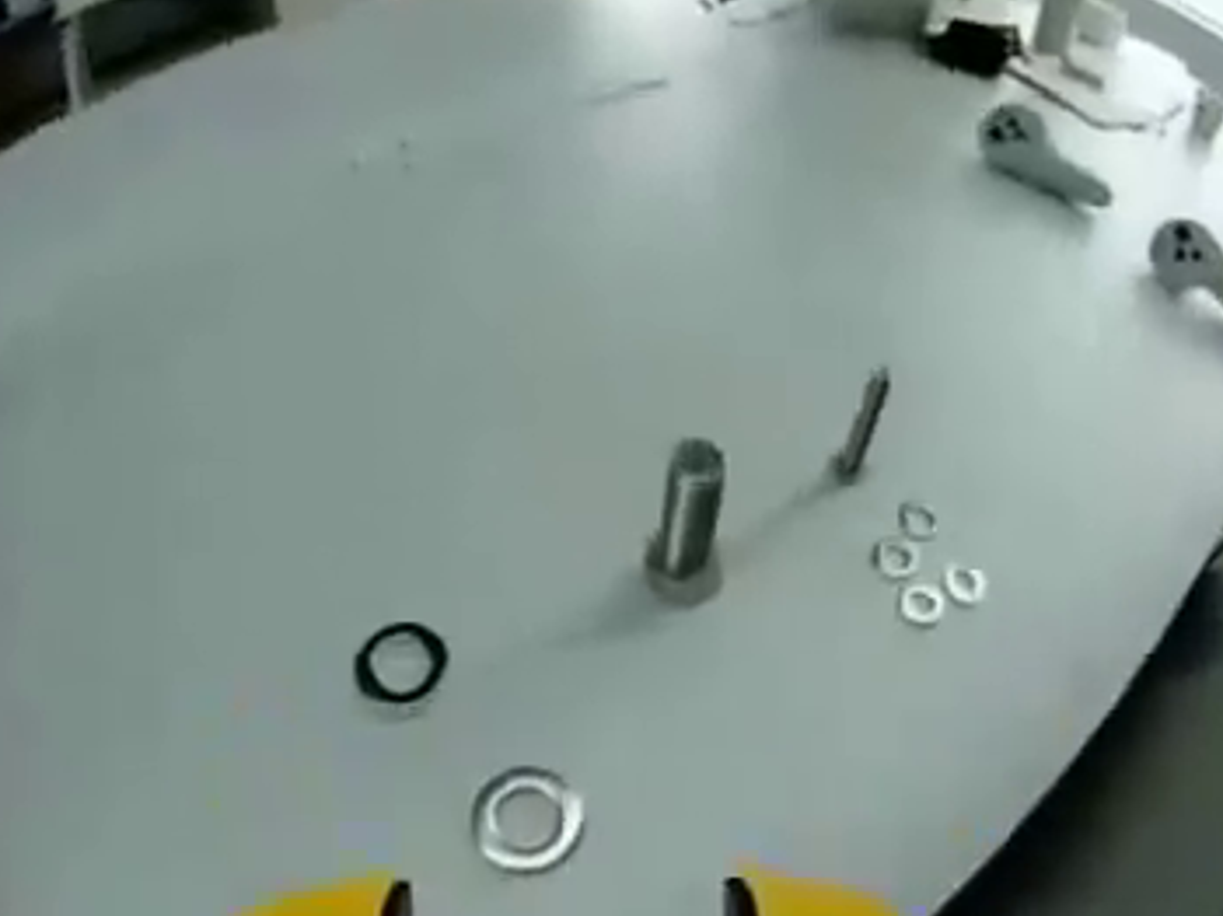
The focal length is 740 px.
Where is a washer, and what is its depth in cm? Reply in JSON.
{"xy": [518, 784], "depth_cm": 24.7}
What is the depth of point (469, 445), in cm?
33.1
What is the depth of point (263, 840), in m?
0.237
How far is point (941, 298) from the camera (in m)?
0.389
